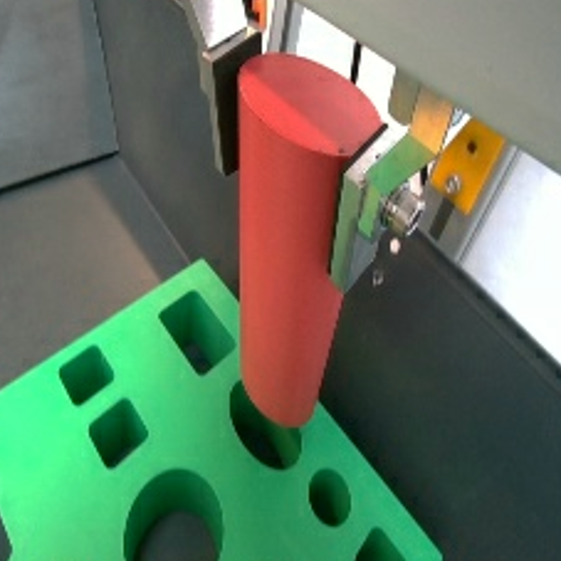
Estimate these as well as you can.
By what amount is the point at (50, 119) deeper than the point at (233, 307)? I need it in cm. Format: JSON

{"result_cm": 10.5}

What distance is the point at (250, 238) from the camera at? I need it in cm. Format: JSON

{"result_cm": 16.0}

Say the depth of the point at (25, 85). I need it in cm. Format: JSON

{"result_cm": 39.1}

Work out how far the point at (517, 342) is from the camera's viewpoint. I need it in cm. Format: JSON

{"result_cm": 20.3}

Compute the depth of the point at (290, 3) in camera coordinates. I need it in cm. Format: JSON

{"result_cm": 34.1}

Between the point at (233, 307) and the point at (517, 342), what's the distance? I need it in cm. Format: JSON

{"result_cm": 18.6}

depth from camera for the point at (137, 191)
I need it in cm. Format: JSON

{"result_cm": 42.0}

